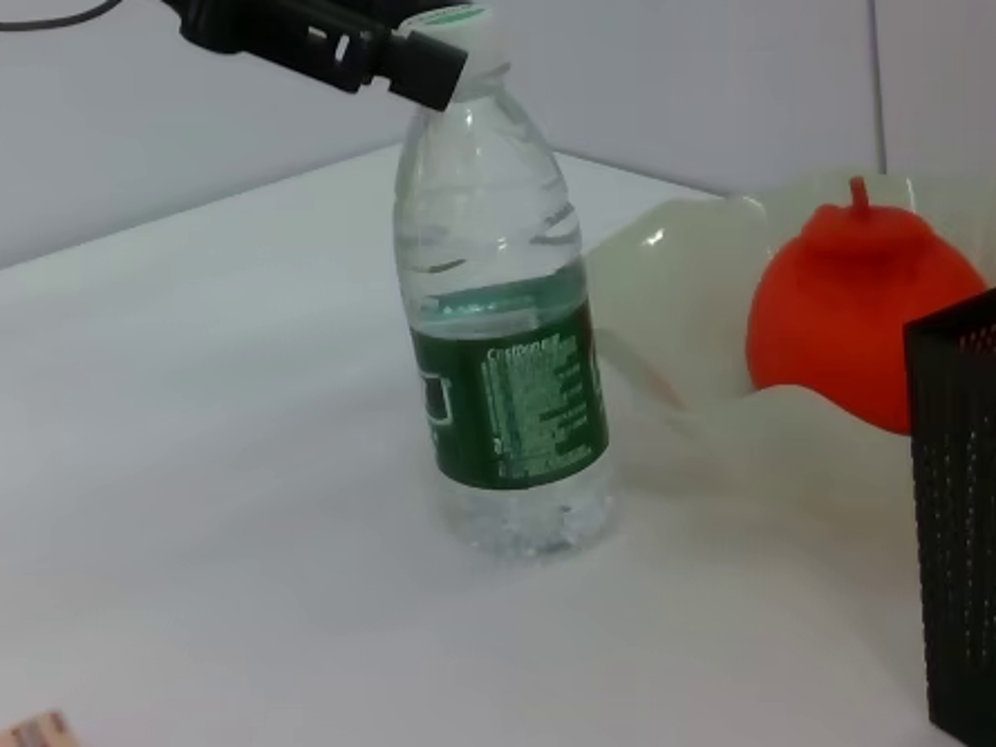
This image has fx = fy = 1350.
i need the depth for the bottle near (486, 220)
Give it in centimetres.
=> Approx. 41.4 cm.
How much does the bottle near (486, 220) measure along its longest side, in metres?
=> Approx. 0.180 m.
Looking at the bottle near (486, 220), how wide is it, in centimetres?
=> Approx. 5.7 cm.
